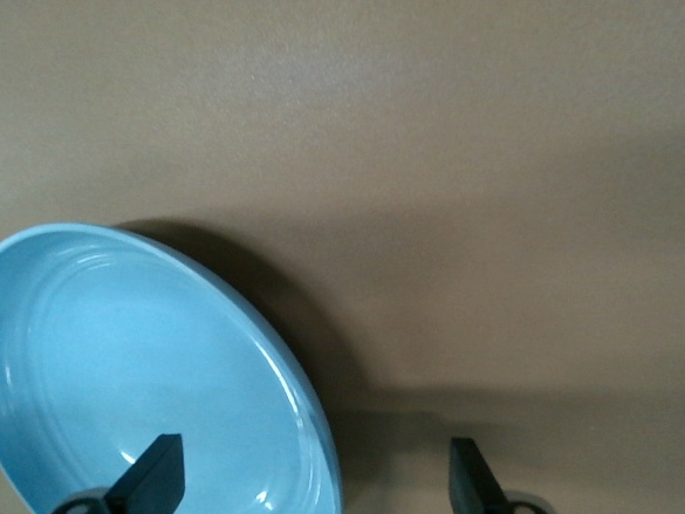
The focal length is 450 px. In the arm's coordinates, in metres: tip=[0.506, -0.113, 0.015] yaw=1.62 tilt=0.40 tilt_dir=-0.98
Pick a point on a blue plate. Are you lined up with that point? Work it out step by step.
Blue plate: pixel (111, 344)
Where the gripper would land: (340, 416)
Gap right in the image ≈ -0.109 m
Gap up in the image ≈ 0.017 m
Image right, in the arm's axes = (cos(yaw), sin(yaw)) = (cos(1.62), sin(1.62)) = (-0.049, 0.999)
Image up, in the arm's axes = (-sin(yaw), cos(yaw)) = (-0.999, -0.049)
Move = gap right * image right + gap up * image up = -0.109 * (-0.049, 0.999) + 0.017 * (-0.999, -0.049) = (-0.012, -0.110) m
New position = tip + move = (0.506, -0.113) + (-0.012, -0.110) = (0.494, -0.223) m
Length of the move = sqrt((-0.012)^2 + (-0.110)^2) = 0.111 m
Lined up (within 0.02 m)? 0.111 >= 0.02, so no
